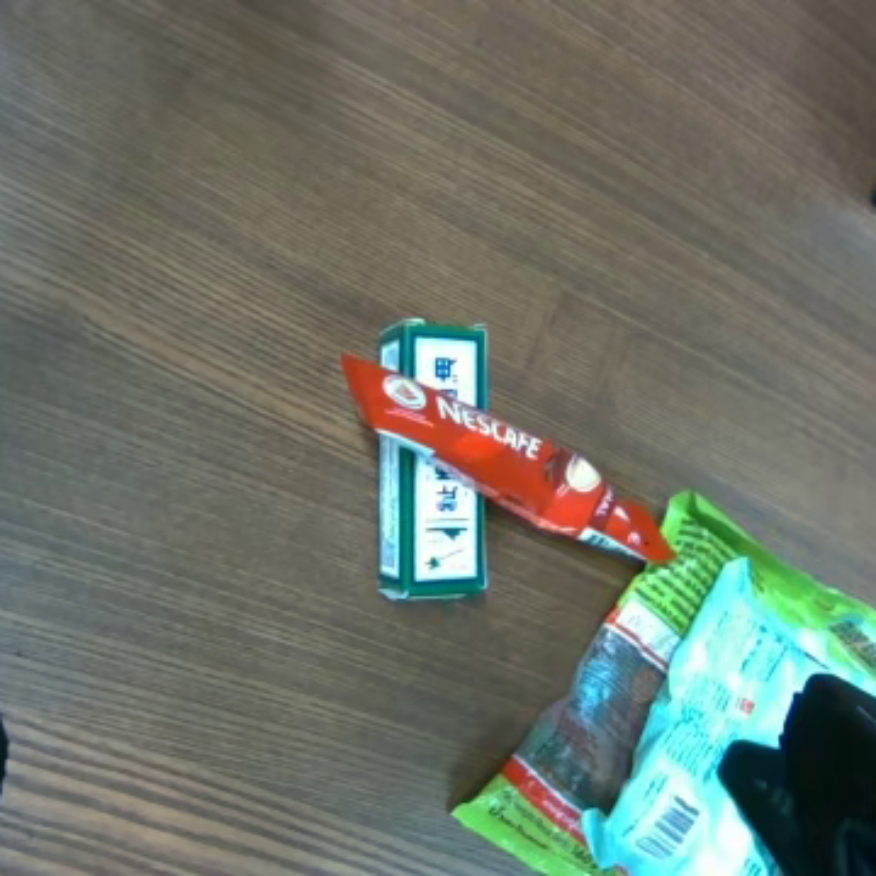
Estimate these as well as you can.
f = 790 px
(1) The snack packet located at (x=750, y=655) is on the left or the right of the end effector?
Solution: right
(2) The red coffee stick sachet located at (x=529, y=473) is on the left or the right of the end effector?
Solution: right
(3) What is the forward (approach-axis) distance from the jaw tips to the red coffee stick sachet located at (x=529, y=473)? Use centimetres. Digits only.
Solution: 17.8
(4) How far does the TCP still need to travel forward to reach the level of the snack packet located at (x=750, y=655)? Use centimetres. Digits only.
Solution: 17.0
